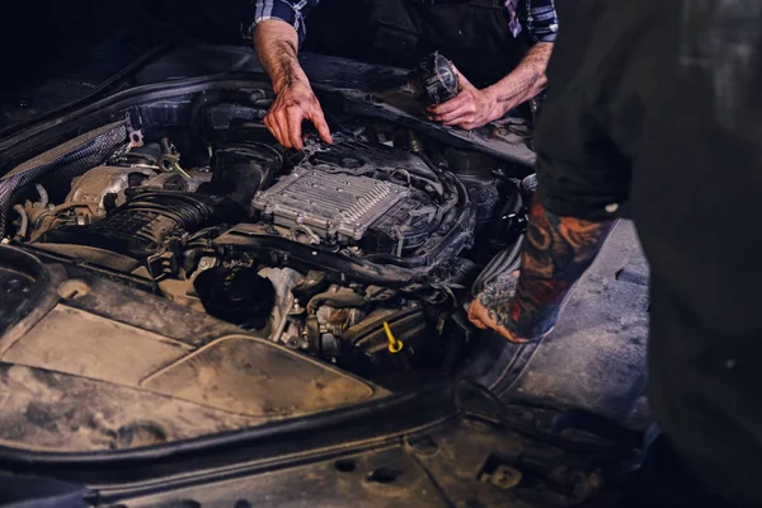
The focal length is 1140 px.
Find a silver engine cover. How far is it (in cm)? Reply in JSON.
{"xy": [328, 202], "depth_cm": 188.8}
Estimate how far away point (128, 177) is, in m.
2.052
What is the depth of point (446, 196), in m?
1.997
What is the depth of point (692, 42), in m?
1.231
